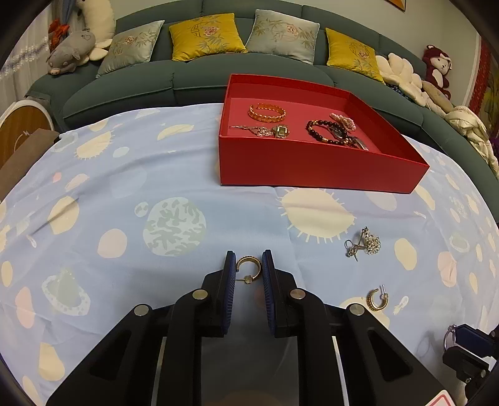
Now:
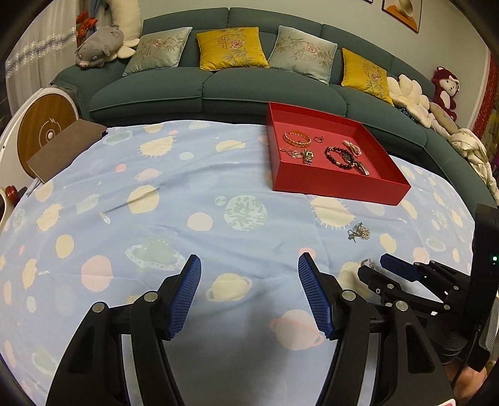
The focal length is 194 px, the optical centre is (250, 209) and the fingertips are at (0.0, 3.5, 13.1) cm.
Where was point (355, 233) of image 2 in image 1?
[357, 245]
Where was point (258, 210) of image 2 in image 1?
[192, 220]
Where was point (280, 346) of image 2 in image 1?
out of view
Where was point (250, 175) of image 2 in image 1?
[191, 166]
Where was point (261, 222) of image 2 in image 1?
[196, 240]
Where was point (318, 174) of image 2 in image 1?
[291, 153]
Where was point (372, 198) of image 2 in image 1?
[377, 185]
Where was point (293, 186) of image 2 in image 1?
[251, 176]
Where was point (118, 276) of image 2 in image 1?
[39, 313]
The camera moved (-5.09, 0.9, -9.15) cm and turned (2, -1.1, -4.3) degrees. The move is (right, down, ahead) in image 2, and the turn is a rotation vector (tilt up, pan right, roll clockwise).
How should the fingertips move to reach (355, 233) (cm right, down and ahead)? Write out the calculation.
Same point in image 1: (357, 245)
Lens distortion: significant, but it mostly cancels in the depth
Without the rotation = (357, 245) rotated by (-2, 1.1, 4.3) degrees = (359, 261)
Shift in y = 261 - 233 = 28 px
Pixels from centre = 261 - 209 = 52 px
Depth = (focal length × move down - pixels from centre × move ahead) / shift = (194 × 0.9 - 52 × (-9.15)) / 28 = (174.6 - (-475.8)) / 28 = 650.4 / 28 = 23.2 cm
Right of the camera ≈ 14.1 cm
Down from the camera ≈ 3.2 cm
Offset = (right, down, depth) - fingertips = (14.1, 3.2, 23.2) - (0.0, 3.5, 13.1) = (14.1, -0.3, 10.1) cm
Is that point where the fingertips would close? no
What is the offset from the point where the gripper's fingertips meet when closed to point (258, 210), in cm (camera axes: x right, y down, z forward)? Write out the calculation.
Same point in image 1: (192, 220)
Lens distortion: small
Without the rotation = (192, 220) rotated by (-2, 1.1, 4.3) degrees = (195, 222)
Shift in x = 195 - 258 = -63 px
Pixels from centre = 195 - 250 = -55 px
Depth = (focal length × move right - pixels from centre × move ahead) / shift = (194 × (-5.09) - (-55) × (-9.15)) / (-63) = (-987.46 - 503.25) / (-63) = -1490.71 / (-63) = 23.7 cm
Right of the camera = (x - centre x) × depth / focal length = (258 - 250) × 23.7 / 194 = 1.0 cm
Down from the camera = (y - centre y) × depth / focal length = (210 - 209) × 23.7 / 194 = 0.1 cm
Offset = (right, down, depth) - fingertips = (1.0, 0.1, 23.7) - (0.0, 3.5, 13.1) = (1.0, -3.4, 10.6) cm
Is that point where the fingertips would close? no
